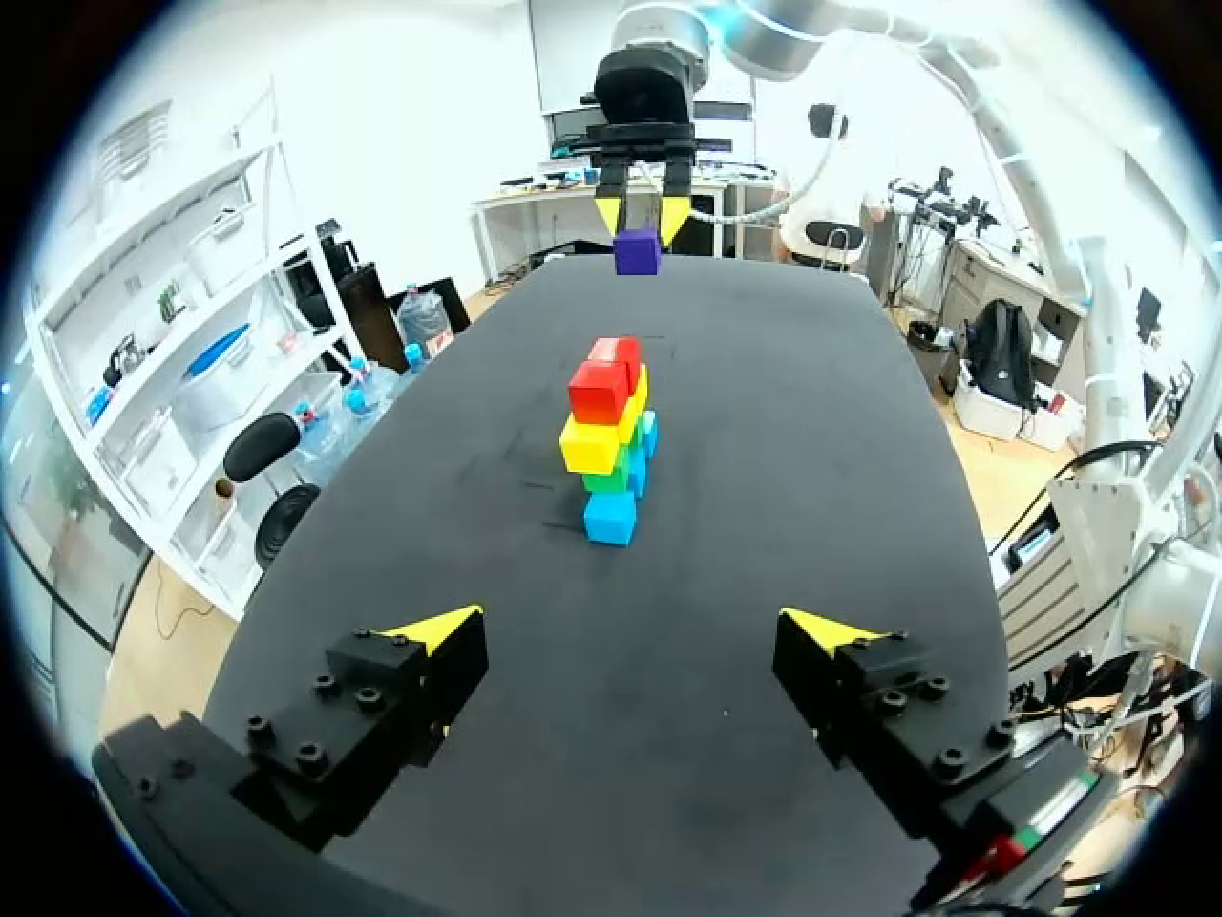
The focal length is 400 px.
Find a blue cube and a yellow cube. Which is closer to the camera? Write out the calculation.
Blue cube: pixel (608, 511), depth ~ 28.4 cm
Yellow cube: pixel (587, 444), depth ~ 25.1 cm
Compare the depths: 25.1 < 28.4
Closer: yellow cube
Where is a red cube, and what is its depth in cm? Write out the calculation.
Position in the image: (600, 392)
Edges: (599, 362), (599, 425)
Span in the image = 425 - 362 = 63 px
Physical span ~ 4.1 cm
Depth = focal length * physical span / span in the image = 400 * 4.1 / 63 = 26.0 cm
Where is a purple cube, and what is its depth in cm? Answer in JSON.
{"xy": [638, 247], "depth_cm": 25.3}
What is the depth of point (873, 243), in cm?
204.8
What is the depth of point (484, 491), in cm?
34.6
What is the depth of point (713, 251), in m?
2.277
